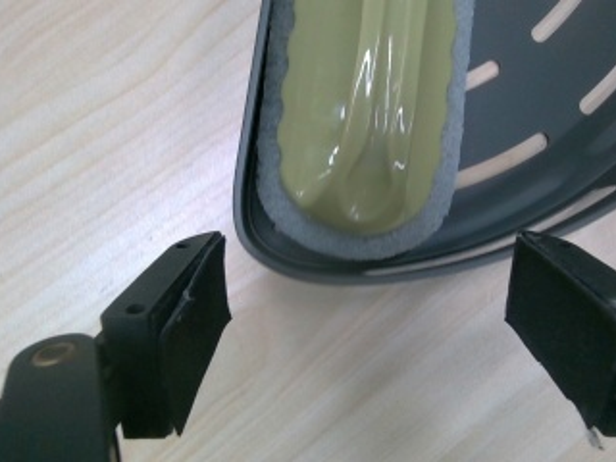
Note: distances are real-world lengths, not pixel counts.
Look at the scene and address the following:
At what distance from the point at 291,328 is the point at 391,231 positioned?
0.06 m

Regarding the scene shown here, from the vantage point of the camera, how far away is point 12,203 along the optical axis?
0.587 feet

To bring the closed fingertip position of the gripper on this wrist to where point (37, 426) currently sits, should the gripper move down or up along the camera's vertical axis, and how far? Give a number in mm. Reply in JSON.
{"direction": "down", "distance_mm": 16}

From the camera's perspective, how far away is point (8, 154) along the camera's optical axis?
178 mm

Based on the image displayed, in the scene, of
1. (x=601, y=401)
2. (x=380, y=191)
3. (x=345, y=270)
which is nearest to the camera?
(x=601, y=401)

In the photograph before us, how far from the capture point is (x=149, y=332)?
2.61 inches

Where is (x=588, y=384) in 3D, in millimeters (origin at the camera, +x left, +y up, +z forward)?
(-49, -27, 71)

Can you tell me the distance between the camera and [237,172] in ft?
0.48

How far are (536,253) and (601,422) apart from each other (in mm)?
33

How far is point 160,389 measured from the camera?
0.07 metres

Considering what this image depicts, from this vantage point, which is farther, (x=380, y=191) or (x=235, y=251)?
(x=235, y=251)

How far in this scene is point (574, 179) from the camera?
0.19m

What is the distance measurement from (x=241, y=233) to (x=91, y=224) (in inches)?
3.08

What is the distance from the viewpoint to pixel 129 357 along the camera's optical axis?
67mm

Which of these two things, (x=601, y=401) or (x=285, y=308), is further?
(x=285, y=308)

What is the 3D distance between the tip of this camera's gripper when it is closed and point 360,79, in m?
0.06

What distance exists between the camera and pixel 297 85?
147 millimetres

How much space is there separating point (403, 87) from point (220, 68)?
0.282 ft

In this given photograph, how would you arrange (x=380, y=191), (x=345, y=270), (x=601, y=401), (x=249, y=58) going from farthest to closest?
1. (x=249, y=58)
2. (x=345, y=270)
3. (x=380, y=191)
4. (x=601, y=401)

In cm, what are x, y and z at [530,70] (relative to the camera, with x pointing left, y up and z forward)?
(-10.3, 7.4, 18.7)

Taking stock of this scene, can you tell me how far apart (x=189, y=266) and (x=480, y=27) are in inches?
6.92

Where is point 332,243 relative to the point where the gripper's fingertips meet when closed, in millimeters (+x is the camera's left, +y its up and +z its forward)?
(6, 3, 47)

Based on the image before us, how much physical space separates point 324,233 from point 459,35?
0.306ft

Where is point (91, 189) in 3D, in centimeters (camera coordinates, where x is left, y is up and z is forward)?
(9.1, 1.7, 18.0)

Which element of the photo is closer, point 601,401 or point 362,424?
point 601,401

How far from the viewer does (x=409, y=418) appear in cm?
19.0

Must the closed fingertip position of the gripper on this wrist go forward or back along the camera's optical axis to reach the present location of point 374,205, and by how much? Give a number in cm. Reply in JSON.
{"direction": "forward", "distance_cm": 2.9}
